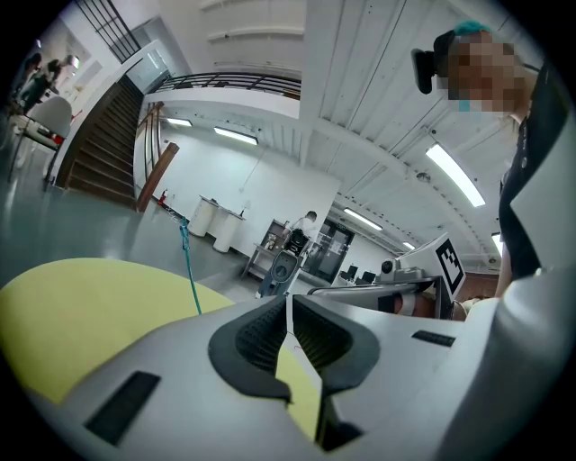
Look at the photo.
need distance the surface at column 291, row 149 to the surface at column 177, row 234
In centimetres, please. 274.0 cm
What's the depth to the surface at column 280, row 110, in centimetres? 164.7 cm
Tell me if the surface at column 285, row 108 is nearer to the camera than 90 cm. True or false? false
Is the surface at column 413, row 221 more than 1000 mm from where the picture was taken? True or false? true
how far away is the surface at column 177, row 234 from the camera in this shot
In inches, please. 72.6 in
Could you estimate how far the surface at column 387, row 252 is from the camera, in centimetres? 511.0 cm
